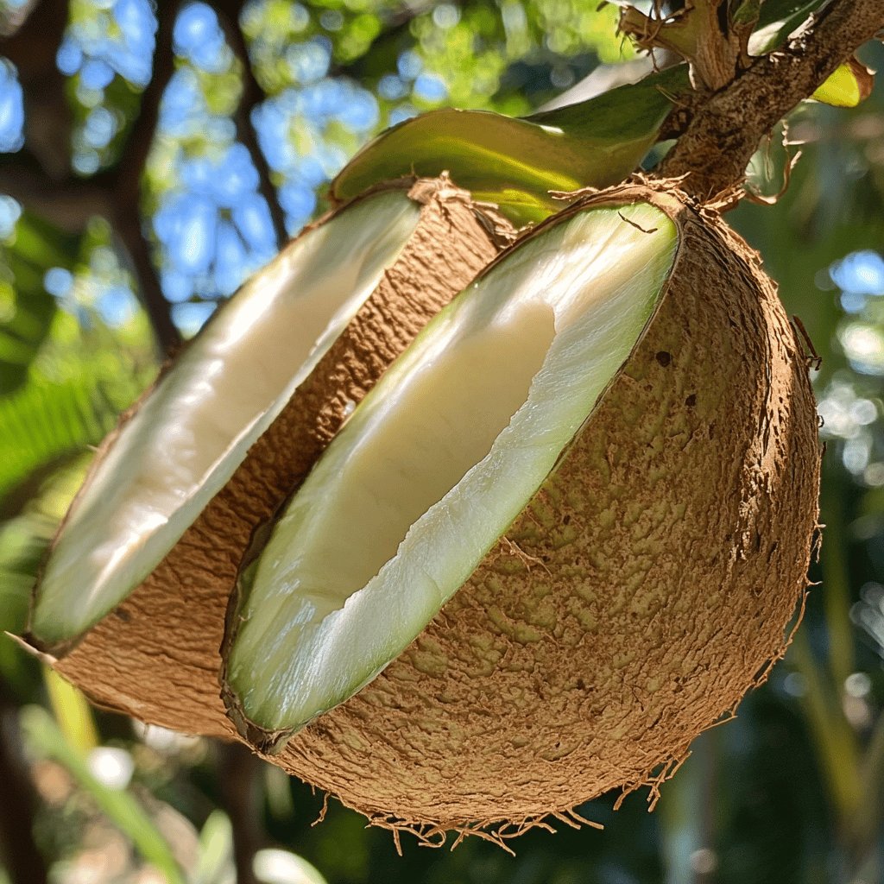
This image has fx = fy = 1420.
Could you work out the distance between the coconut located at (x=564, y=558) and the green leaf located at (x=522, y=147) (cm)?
10.4 centimeters
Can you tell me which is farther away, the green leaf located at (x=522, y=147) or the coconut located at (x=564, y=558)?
the green leaf
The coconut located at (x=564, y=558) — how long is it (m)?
0.138 meters
